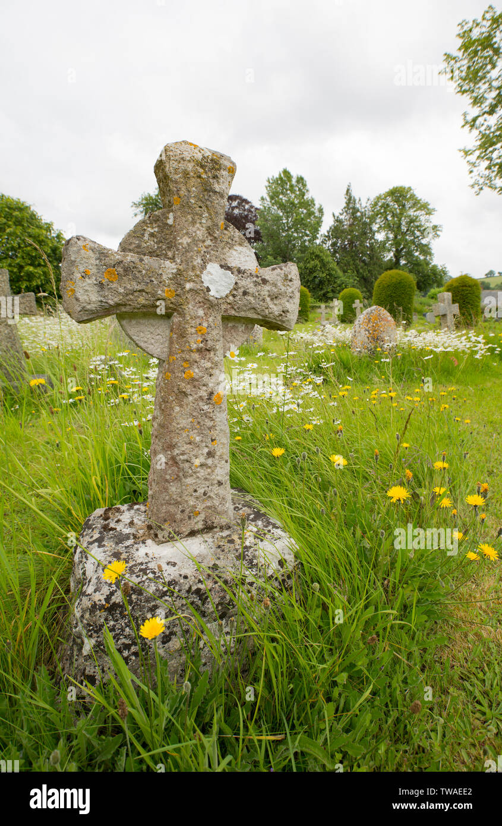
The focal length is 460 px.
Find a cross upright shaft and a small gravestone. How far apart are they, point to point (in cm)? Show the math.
Cross upright shaft: pixel (194, 330), depth ≈ 98.0 cm
Small gravestone: pixel (189, 443), depth ≈ 98.3 cm
Gap across the image ≈ 24.2 cm
Depth gap = 98.3 - 98.0 = 0.3 cm
Total distance = √(gap across the image² + depth gap²) = √(24.2² + 0.3²) = 24.2 cm
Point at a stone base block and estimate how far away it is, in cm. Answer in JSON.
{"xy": [169, 586], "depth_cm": 83.7}
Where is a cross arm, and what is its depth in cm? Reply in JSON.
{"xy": [114, 281], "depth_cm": 89.6}
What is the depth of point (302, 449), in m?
1.463
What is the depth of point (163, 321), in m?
1.001
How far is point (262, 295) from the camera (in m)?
1.049
